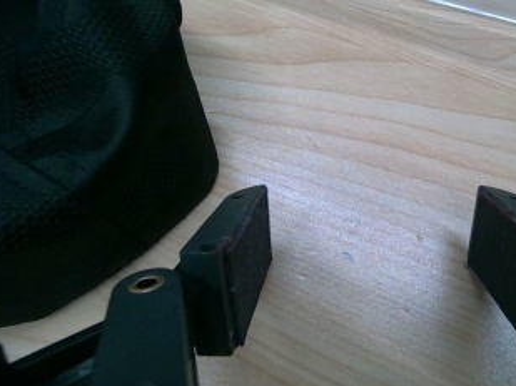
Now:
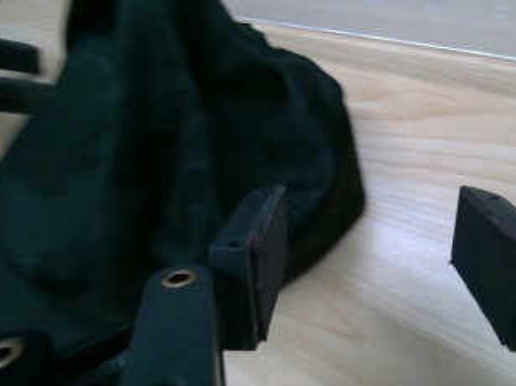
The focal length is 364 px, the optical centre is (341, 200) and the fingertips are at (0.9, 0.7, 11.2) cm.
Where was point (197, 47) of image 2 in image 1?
out of view
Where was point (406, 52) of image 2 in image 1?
out of view
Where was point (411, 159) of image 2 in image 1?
[288, 116]
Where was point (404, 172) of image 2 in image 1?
[276, 134]
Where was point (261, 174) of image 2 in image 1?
[3, 118]
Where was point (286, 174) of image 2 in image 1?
[45, 121]
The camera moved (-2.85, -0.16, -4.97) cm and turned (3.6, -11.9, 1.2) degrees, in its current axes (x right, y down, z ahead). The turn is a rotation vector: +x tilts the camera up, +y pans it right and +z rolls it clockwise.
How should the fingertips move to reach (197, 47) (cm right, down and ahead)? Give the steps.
Match in image 1: out of view, so can't triangulate
Depth by eye ≈ 13.0 cm
Right of the camera = (x − centre x) × depth / focal length = (197 − 341) × 13.0 / 364 = -5.1 cm
Down from the camera = (y − centre y) × depth / focal length = (47 − 200) × 13.0 / 364 = -5.5 cm
From the fingertips = (right, down, depth) − fingertips = (-5.1, -5.5, 13.0) − (0.9, 0.7, 11.2) = (-6.0, -6.2, 1.8) cm
Would the fingertips close on that exact spot? no
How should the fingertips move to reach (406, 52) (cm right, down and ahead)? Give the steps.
Match in image 1: out of view, so can't triangulate
Depth by eye ≈ 23.8 cm
Right of the camera = (x − centre x) × depth / focal length = (406 − 341) × 23.8 / 364 = 4.2 cm
Down from the camera = (y − centre y) × depth / focal length = (52 − 200) × 23.8 / 364 = -9.7 cm
From the fingertips = (right, down, depth) − fingertips = (4.2, -9.7, 23.8) − (0.9, 0.7, 11.2) = (3.3, -10.4, 12.6) cm
Would the fingertips close on that exact spot? no
